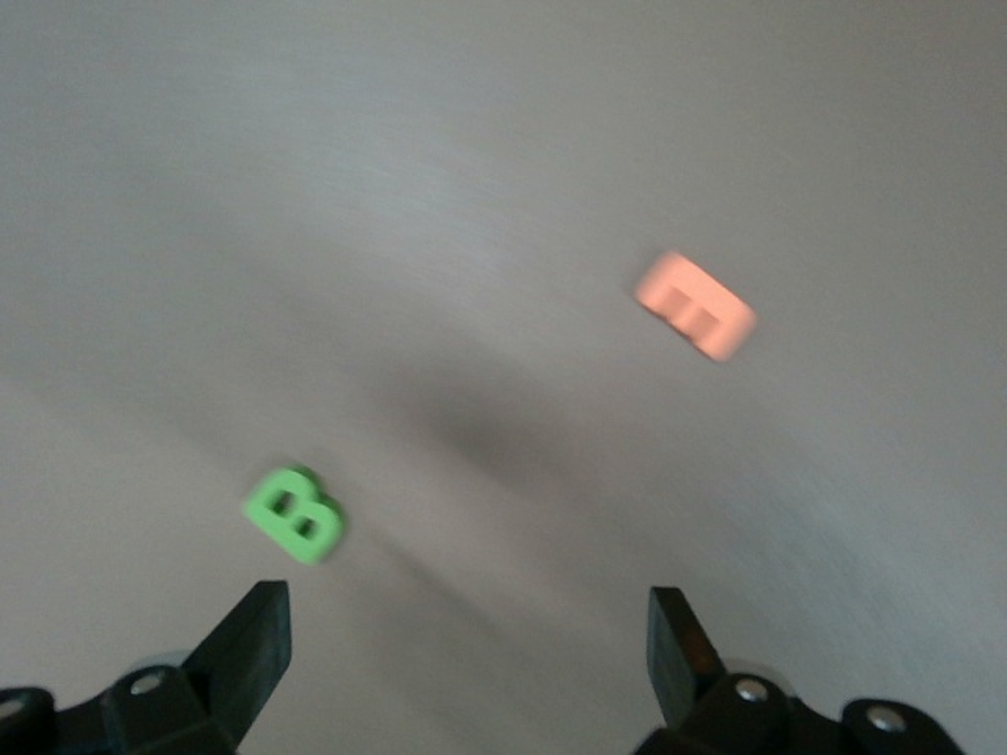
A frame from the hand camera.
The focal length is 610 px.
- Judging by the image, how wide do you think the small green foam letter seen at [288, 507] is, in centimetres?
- 2.3 cm
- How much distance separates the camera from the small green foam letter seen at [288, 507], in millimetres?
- 216 mm
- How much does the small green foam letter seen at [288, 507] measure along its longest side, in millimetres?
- 33 mm
